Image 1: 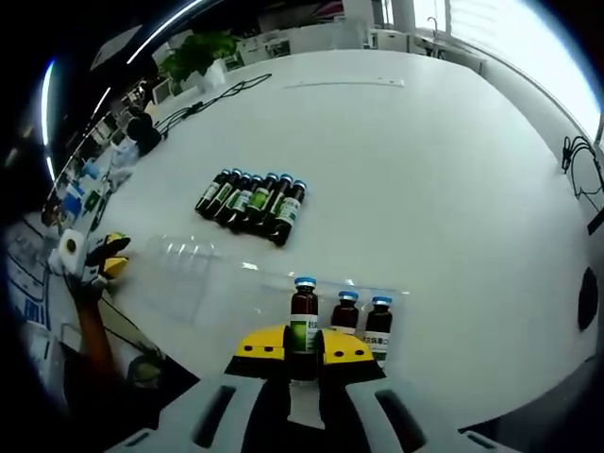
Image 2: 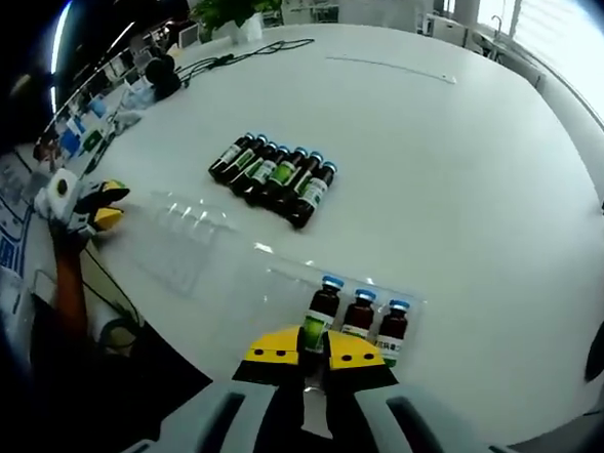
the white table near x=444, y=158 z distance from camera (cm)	20.2
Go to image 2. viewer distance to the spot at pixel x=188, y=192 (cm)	23.7
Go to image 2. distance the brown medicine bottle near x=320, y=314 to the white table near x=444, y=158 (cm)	21.7
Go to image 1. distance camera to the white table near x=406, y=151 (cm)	22.1
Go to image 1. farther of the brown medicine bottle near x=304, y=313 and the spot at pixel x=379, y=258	spot at pixel x=379, y=258
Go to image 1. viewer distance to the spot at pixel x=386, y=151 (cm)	22.6
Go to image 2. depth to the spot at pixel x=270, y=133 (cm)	26.1
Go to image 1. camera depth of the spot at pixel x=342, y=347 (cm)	8.2
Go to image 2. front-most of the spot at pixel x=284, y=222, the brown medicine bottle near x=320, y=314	brown medicine bottle near x=320, y=314
